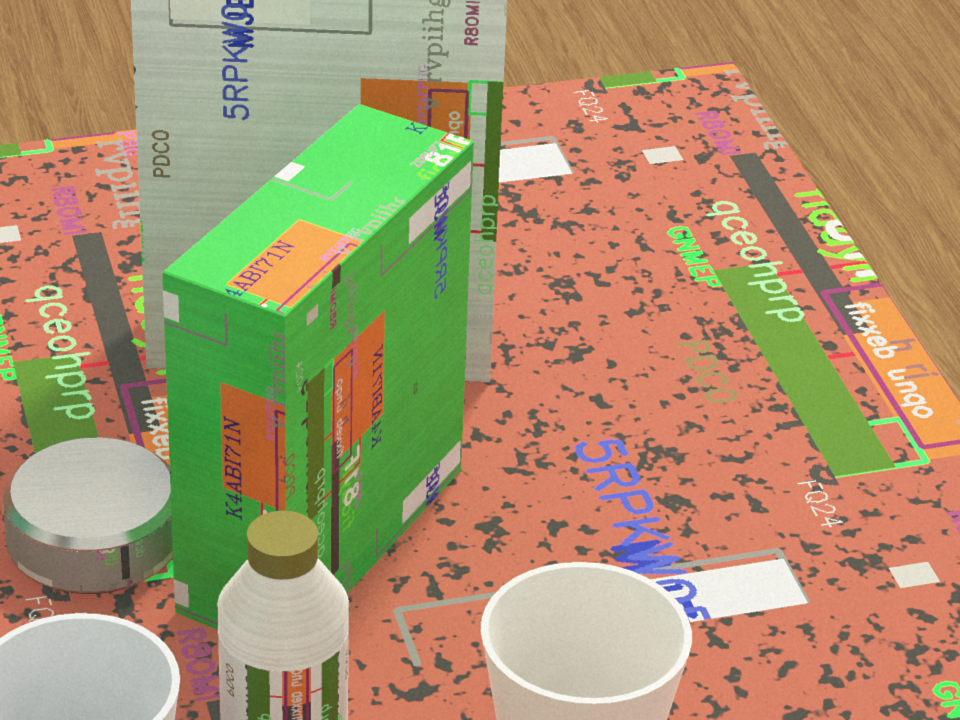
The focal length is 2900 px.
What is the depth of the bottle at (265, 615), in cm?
122.7
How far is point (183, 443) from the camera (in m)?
1.312
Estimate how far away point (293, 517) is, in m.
1.234
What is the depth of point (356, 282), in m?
1.291
